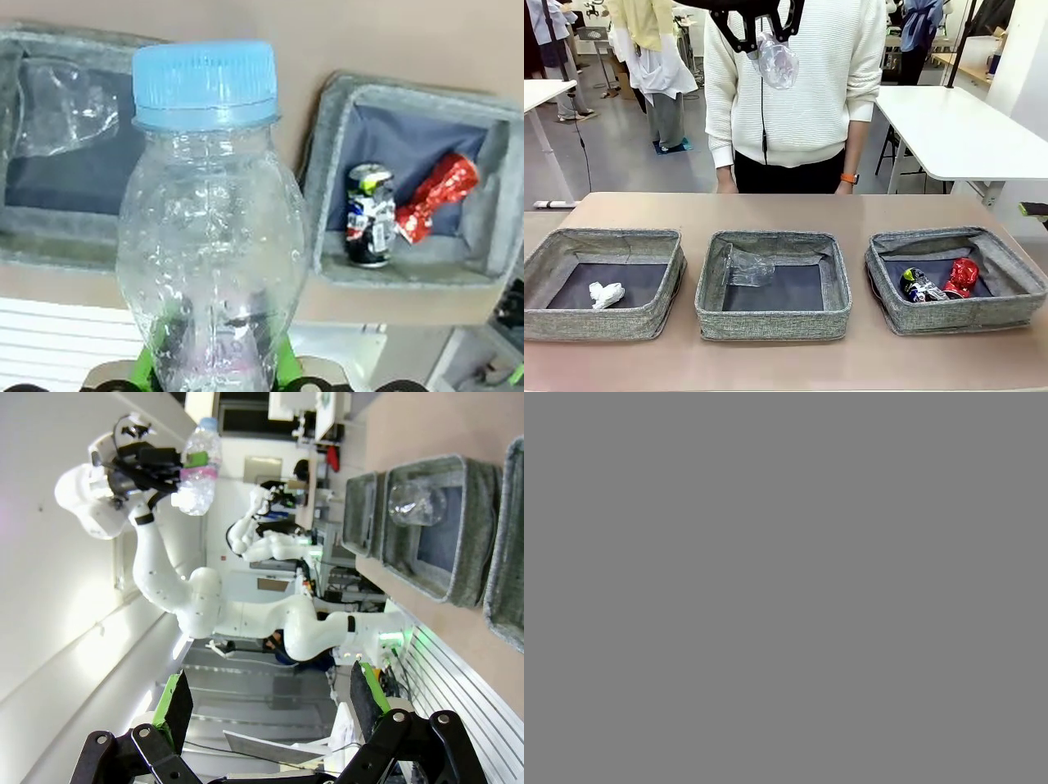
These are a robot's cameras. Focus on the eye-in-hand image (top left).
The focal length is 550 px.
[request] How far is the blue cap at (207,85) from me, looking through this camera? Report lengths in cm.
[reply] The depth is 10.2cm.
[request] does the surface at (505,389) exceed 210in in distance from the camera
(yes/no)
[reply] No.
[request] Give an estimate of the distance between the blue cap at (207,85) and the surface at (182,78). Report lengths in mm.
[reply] Straight line: 5mm.
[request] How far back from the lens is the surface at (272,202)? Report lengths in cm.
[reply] 10.7cm or so.
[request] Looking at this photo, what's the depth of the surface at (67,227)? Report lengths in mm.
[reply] I'd say 572mm.
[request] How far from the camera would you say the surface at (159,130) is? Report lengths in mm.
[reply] Somewhere near 105mm.
